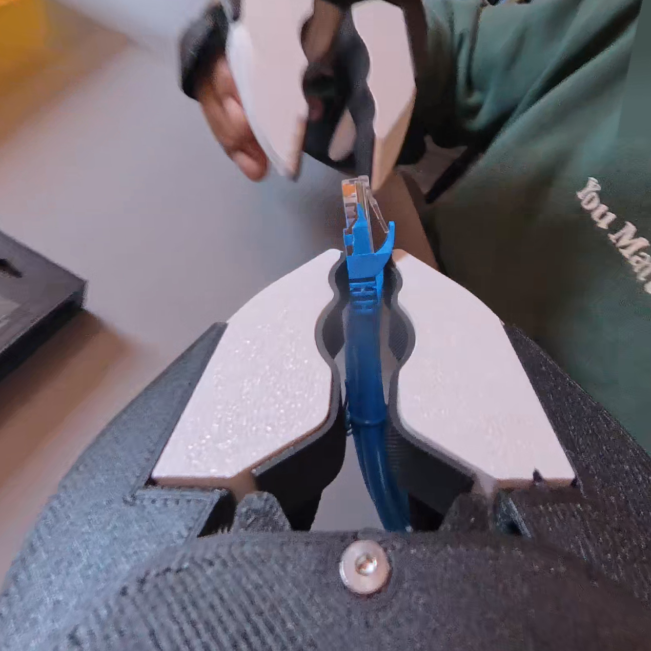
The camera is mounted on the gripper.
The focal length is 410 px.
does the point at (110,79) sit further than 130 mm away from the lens yes
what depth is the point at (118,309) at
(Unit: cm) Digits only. 21.1
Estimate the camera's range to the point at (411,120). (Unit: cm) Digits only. 38.7
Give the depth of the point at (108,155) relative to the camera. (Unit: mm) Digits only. 250
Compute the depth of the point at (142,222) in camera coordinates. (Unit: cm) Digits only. 23.9
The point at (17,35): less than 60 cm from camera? yes
